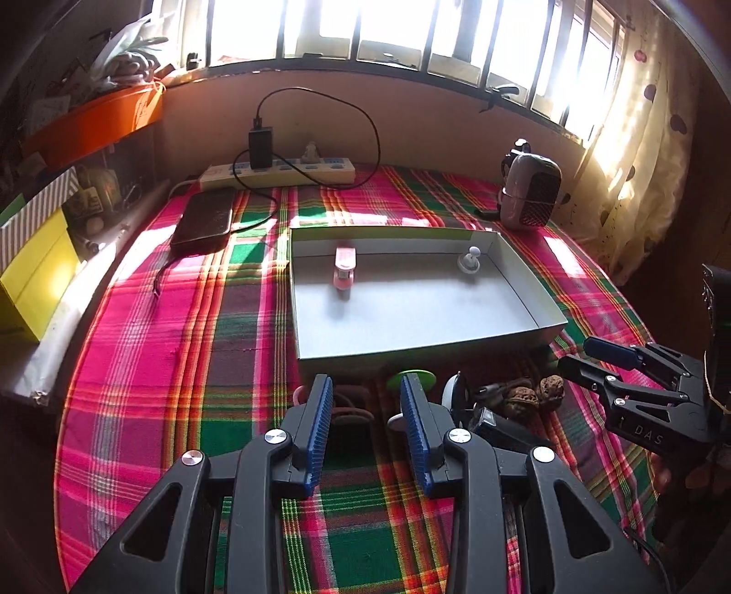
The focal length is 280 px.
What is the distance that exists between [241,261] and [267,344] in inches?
4.32

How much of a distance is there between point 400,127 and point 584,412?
0.559 meters

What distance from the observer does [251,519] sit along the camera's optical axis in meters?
0.046

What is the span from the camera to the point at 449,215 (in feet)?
1.304

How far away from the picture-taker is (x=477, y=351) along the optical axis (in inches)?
7.94

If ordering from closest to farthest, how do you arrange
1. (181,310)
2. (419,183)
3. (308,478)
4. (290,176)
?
(308,478), (181,310), (290,176), (419,183)

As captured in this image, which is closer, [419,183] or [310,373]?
[310,373]

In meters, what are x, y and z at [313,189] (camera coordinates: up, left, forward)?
(0.185, 0.079, 0.398)

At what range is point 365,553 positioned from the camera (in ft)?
0.377

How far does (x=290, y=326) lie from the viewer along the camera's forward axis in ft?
0.719

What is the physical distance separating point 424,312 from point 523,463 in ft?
0.609

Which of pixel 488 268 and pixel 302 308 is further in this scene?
pixel 488 268

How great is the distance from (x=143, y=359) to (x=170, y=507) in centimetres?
18.0

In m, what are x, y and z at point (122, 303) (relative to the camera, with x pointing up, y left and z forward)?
(0.007, 0.243, 0.204)

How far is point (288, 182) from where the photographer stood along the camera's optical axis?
0.400m

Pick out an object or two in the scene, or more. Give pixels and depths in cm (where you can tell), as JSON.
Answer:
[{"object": "dark phone", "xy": [206, 220], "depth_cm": 29.2}, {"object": "power strip", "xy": [279, 174], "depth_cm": 38.7}, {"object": "pink band", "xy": [352, 402]}, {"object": "pink clip", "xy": [344, 270], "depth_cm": 23.3}, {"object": "small heater", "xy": [530, 190], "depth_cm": 34.3}, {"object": "green disc", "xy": [427, 377], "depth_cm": 17.0}]

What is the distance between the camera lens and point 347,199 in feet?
1.257

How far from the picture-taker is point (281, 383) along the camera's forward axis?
0.185 metres
